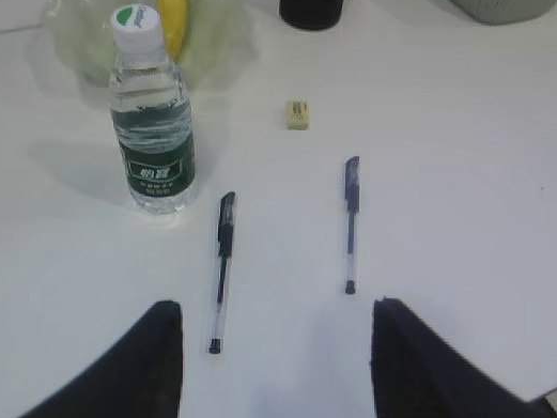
further back: point (302, 240) or the plate at (76, 26): the plate at (76, 26)
Euclidean point (265, 87)–the plate at (76, 26): 21.6cm
dist point (295, 57) to point (191, 90): 13.5cm
farther item, point (184, 139) vs point (93, 101): point (93, 101)
